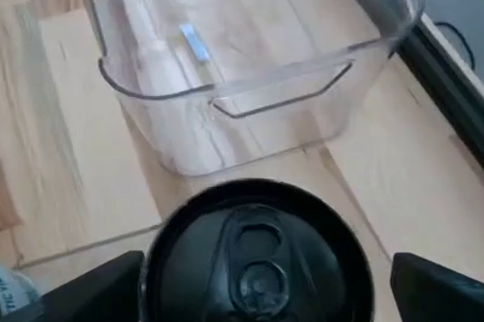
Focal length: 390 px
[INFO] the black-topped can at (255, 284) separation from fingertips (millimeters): 10
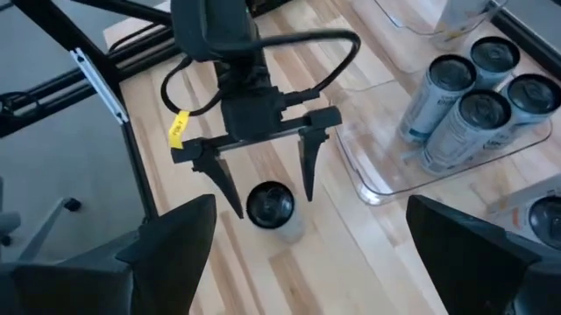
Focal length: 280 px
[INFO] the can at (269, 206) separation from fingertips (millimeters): 211
